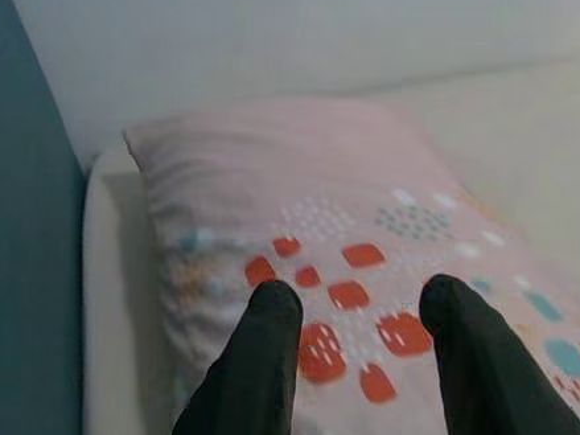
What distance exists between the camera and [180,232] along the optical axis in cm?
51.4

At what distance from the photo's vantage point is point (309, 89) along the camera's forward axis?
924 mm

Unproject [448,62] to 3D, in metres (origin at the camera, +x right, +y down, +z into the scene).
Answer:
(0.287, -0.281, 0.965)

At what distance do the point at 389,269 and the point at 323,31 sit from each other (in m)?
0.577

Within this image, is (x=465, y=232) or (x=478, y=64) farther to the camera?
(x=478, y=64)

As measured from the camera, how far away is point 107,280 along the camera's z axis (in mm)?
657

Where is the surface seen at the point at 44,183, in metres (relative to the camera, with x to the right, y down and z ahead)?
(-0.286, -0.040, 0.646)

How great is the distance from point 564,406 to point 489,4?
989 mm

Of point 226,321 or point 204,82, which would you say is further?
point 204,82

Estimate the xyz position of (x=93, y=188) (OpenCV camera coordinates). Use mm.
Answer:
(-283, -42, 793)

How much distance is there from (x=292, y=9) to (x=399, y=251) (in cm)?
55.2

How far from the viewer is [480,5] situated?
91.7cm

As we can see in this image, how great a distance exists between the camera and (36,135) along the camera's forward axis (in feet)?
2.163

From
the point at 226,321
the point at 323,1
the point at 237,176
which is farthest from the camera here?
the point at 323,1

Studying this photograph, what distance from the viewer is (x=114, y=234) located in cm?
71.8

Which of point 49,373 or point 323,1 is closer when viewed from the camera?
point 49,373

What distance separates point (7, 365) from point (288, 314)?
1.280ft

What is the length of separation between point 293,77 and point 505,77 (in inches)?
15.38

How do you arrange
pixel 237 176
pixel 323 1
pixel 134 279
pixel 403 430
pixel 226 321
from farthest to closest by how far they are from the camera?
pixel 323 1, pixel 134 279, pixel 237 176, pixel 226 321, pixel 403 430

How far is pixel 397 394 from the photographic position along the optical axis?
1.072ft

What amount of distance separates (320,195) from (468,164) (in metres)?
0.353

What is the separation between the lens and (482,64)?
986 mm

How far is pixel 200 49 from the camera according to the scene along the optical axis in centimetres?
83.7
